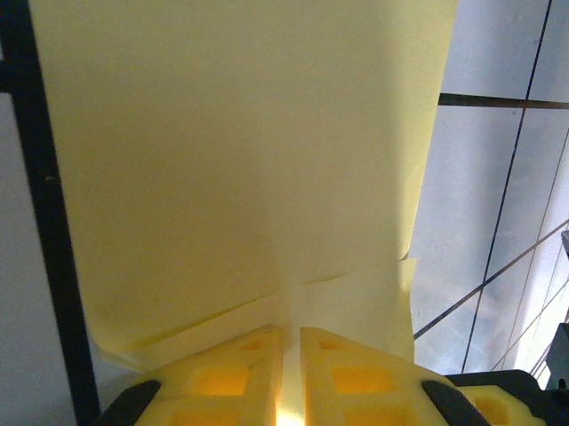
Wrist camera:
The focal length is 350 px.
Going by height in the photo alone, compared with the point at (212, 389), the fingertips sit higher.
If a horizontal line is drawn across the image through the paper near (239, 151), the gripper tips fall below it.
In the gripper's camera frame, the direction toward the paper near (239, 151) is up.
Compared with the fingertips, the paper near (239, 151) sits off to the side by 0.4 in to the left.
